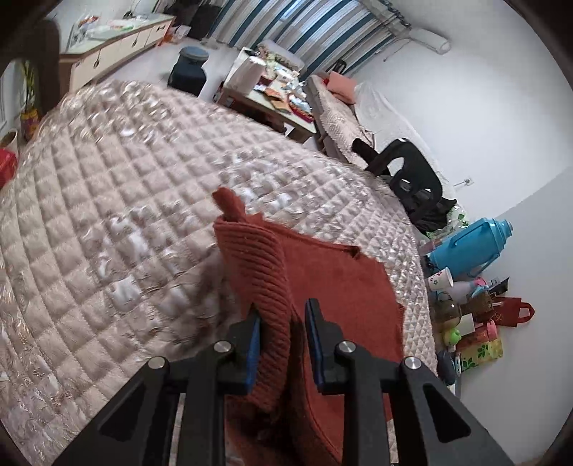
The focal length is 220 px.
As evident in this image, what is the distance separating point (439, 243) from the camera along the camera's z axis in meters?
0.597

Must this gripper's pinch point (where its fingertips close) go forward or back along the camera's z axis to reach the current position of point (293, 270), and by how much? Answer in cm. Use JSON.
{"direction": "forward", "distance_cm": 13.4}

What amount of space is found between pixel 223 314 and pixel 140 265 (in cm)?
9.2

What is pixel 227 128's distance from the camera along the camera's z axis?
1.028 ft

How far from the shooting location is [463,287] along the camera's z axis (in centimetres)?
56.1

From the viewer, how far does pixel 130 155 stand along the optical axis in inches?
7.72

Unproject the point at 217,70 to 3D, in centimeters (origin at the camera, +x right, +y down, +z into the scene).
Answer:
(-73.6, -198.2, 181.4)

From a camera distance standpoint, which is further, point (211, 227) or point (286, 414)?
point (211, 227)

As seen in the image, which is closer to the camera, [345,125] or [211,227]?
[211,227]

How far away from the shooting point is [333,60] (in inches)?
109.14

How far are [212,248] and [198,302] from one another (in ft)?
0.194

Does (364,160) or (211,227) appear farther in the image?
(364,160)

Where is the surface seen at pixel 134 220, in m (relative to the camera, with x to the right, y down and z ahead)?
(-0.144, -0.026, 0.179)

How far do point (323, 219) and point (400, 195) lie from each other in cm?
46.6

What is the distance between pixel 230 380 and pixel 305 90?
3425 mm

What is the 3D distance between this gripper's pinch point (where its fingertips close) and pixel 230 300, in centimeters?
9.7

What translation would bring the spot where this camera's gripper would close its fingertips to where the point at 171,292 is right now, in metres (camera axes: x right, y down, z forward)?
(-0.100, 0.007, 0.047)

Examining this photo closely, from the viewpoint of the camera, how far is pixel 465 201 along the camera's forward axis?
151.1cm

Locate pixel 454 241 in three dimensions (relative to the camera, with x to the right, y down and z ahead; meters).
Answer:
(0.608, -0.020, 0.605)

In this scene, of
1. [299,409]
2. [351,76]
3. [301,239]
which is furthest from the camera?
[351,76]

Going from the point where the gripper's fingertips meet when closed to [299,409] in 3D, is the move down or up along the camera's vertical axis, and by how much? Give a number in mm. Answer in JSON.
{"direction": "down", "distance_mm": 65}

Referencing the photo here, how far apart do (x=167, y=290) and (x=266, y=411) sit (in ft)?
0.437

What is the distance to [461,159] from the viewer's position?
1.553 meters

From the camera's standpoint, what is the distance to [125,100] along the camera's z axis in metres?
0.210

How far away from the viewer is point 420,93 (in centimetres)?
195.7

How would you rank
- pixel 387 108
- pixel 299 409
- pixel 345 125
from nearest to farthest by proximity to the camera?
pixel 299 409, pixel 345 125, pixel 387 108

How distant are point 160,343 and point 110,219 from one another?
125 millimetres
